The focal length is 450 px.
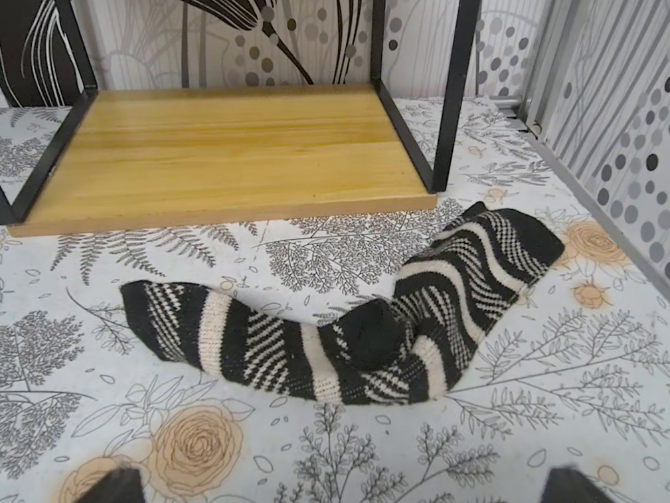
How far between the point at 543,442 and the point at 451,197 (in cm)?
18.9

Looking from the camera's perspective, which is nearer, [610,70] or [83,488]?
[83,488]

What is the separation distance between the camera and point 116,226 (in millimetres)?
303

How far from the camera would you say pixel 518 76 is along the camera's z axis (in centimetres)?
50.8

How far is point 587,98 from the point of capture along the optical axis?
0.449 metres

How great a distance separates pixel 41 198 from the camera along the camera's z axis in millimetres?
311

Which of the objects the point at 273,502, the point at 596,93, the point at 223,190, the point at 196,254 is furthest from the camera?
the point at 596,93

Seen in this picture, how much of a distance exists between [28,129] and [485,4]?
1.508ft

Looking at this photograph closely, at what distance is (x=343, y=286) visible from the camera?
27.5 cm

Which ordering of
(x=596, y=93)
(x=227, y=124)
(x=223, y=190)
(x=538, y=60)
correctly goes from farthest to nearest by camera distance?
(x=538, y=60) > (x=596, y=93) > (x=227, y=124) > (x=223, y=190)

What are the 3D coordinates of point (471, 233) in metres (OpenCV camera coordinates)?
(0.085, -0.011, 0.275)

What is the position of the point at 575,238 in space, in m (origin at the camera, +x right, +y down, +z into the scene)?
(0.175, -0.010, 0.320)

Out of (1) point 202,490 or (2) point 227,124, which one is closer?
(1) point 202,490

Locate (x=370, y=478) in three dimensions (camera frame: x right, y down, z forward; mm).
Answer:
(16, 90, 194)

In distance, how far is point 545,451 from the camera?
205 millimetres

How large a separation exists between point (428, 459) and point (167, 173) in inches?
10.31

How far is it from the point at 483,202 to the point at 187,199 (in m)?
0.216

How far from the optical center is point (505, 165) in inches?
15.35

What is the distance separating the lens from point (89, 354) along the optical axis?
0.233 m

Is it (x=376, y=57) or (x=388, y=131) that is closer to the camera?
(x=388, y=131)

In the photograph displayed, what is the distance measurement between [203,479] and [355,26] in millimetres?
414

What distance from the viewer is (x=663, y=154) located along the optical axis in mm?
364

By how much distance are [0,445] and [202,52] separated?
37.1 centimetres
